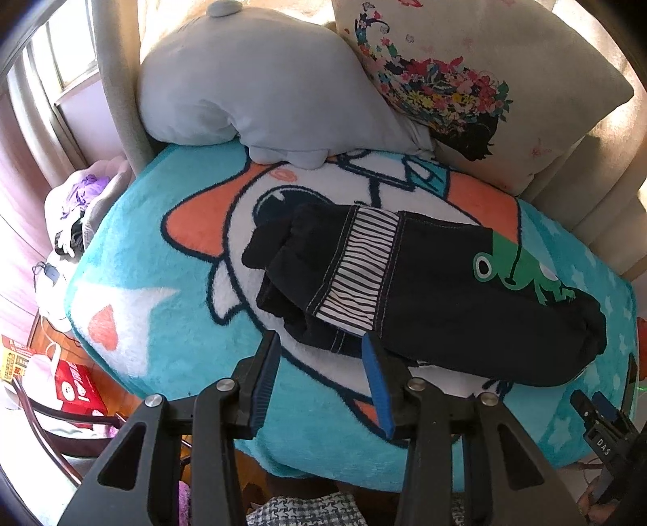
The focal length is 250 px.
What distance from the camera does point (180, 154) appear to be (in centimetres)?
30.7

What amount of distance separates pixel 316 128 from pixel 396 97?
0.110 m

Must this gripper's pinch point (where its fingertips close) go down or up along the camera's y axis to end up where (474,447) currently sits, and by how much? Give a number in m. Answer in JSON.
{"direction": "down", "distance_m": 0.019}

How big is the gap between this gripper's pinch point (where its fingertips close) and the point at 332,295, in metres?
0.056

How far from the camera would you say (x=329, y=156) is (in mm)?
307

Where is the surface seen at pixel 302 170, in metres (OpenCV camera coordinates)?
(-0.024, -0.131, 0.298)

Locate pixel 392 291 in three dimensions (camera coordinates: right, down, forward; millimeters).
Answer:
(58, 15, 196)

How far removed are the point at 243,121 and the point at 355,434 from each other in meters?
0.356

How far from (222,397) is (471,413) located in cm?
8.3

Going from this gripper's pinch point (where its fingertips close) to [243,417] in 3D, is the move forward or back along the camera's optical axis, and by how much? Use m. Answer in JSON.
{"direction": "back", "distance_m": 0.065}

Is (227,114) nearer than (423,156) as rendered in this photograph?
Yes

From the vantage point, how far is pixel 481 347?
18.1cm

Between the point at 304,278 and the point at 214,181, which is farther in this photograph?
the point at 214,181

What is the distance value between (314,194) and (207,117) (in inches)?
7.28

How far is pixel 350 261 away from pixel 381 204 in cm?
11.2

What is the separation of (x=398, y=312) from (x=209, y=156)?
0.322 meters

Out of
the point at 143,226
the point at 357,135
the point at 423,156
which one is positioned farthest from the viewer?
the point at 423,156

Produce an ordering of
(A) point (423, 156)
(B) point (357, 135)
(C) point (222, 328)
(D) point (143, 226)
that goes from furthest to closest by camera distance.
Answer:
1. (A) point (423, 156)
2. (B) point (357, 135)
3. (D) point (143, 226)
4. (C) point (222, 328)

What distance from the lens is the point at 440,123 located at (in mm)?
240

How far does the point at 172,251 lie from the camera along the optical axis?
234mm

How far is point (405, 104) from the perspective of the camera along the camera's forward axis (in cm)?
24.5

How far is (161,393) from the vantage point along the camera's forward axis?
0.177m

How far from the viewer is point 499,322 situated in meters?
0.197

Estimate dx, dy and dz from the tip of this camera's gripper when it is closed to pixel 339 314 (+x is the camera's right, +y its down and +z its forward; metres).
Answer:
(0.013, -0.006, 0.045)

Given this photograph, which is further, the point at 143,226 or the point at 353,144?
the point at 353,144

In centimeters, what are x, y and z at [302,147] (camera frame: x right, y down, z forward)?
(-2.4, -15.9, 28.8)

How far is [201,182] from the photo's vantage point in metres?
0.282
